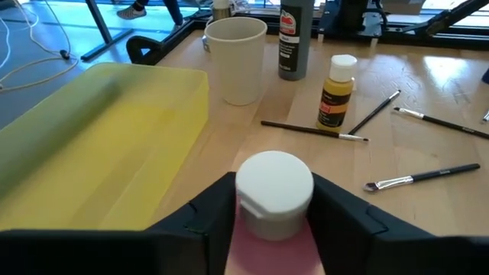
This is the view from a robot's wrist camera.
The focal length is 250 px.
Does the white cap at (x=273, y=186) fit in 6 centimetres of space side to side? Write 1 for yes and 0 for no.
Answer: 1
